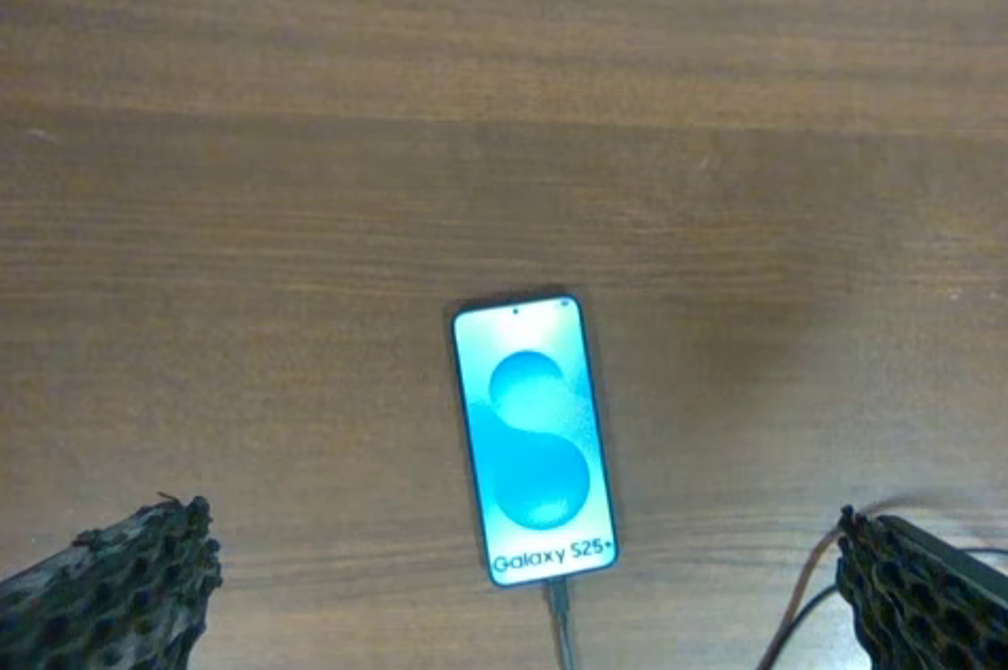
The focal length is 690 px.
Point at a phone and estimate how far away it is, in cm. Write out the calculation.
Location: (529, 397)
Edges: (513, 302), (556, 576)
Size in the image = sqrt((556 - 513)**2 + (576 - 302)**2) = 277 px
Real size ~ 15.9 cm
Depth = focal length * real size / size in the image = 690 * 15.9 / 277 = 39.6 cm
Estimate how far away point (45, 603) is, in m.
0.070
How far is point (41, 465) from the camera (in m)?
0.368
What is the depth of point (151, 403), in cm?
37.6
